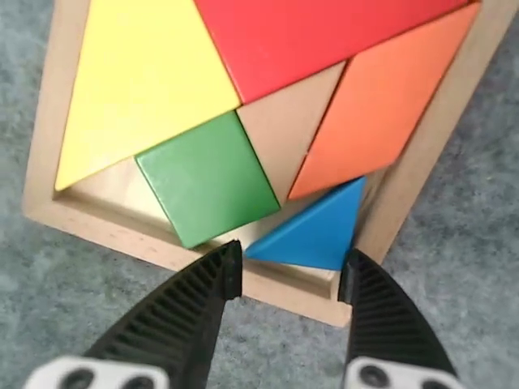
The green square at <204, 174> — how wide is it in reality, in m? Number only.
0.036
